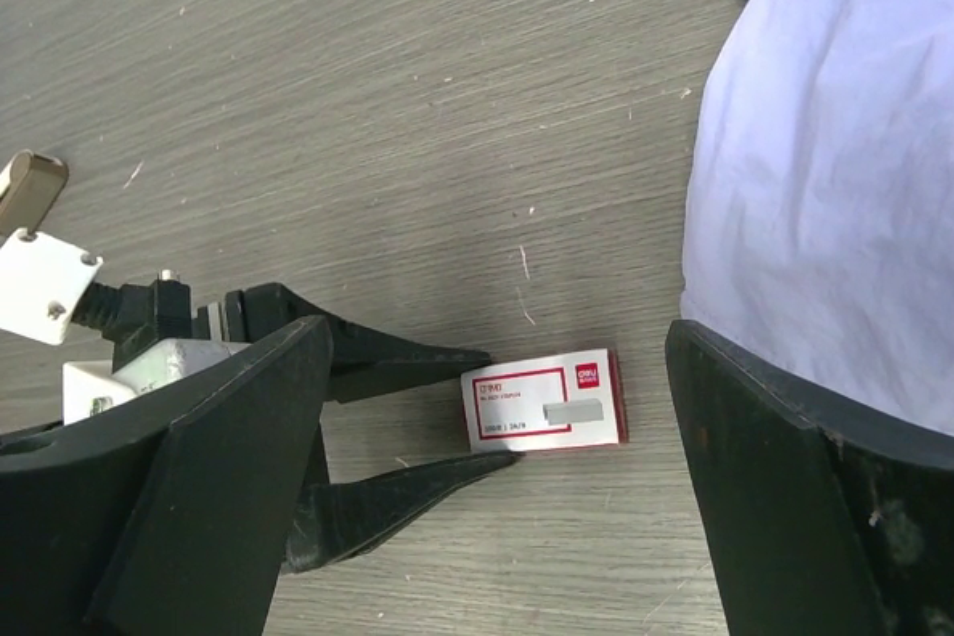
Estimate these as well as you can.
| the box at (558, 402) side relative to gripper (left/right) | right |
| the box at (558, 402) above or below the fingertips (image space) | below |
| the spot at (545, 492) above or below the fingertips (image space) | below |
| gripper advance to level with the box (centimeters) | 4.1 |
